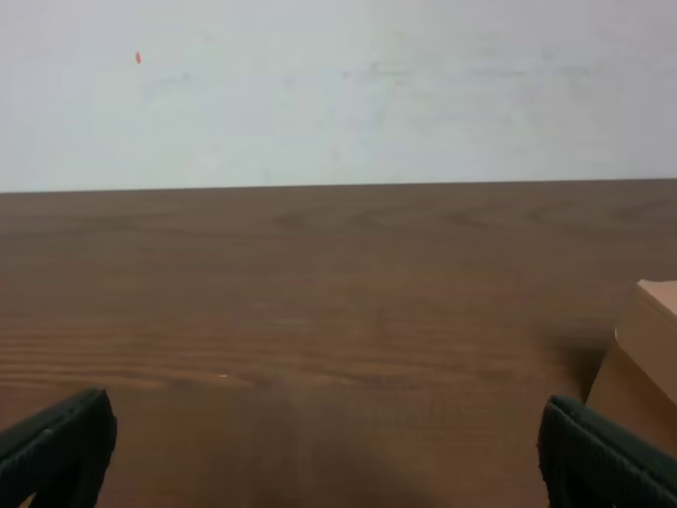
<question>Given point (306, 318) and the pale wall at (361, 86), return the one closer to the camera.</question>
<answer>point (306, 318)</answer>
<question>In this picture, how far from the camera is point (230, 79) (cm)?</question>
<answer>52.3 centimetres</answer>
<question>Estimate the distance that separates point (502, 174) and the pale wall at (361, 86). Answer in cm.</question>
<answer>21.7 centimetres</answer>
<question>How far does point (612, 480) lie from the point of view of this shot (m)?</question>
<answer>0.072 metres</answer>
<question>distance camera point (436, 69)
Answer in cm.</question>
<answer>52.6 centimetres</answer>
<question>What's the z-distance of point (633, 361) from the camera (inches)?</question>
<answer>10.2 inches</answer>
